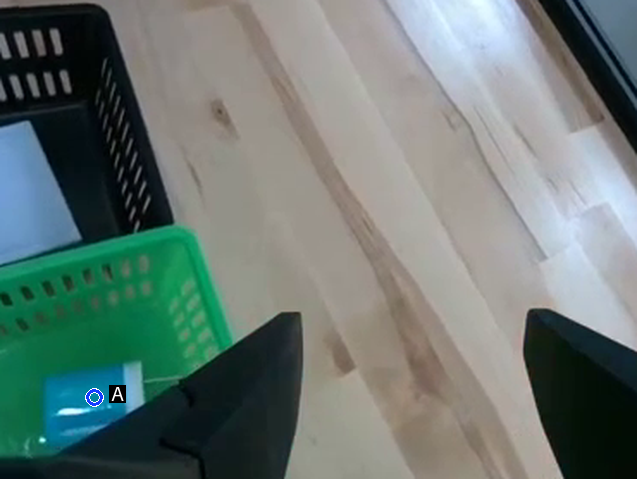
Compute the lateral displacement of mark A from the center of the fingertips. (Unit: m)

left 0.116 m

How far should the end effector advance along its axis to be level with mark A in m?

0.080 m

